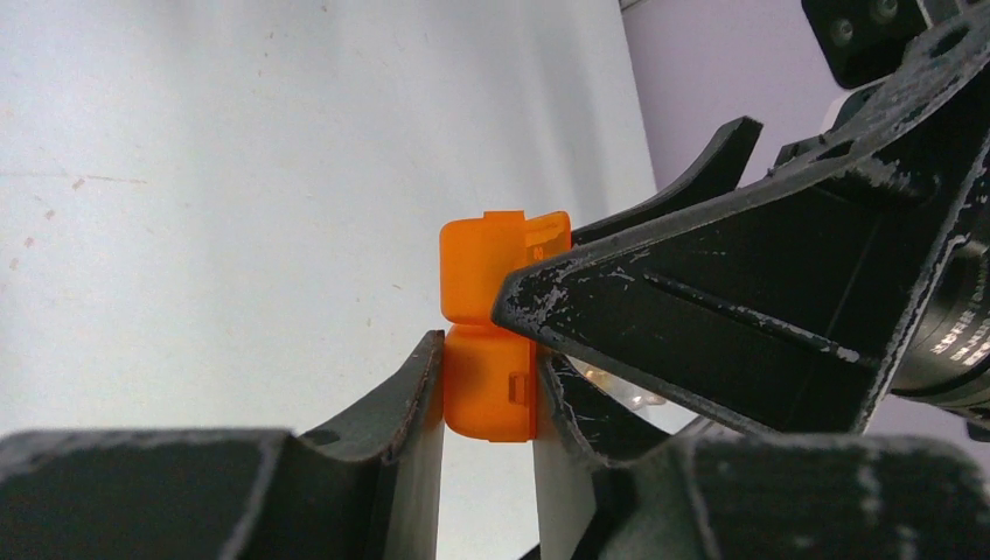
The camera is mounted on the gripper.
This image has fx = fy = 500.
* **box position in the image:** 496,338
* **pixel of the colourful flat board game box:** Colourful flat board game box not found.
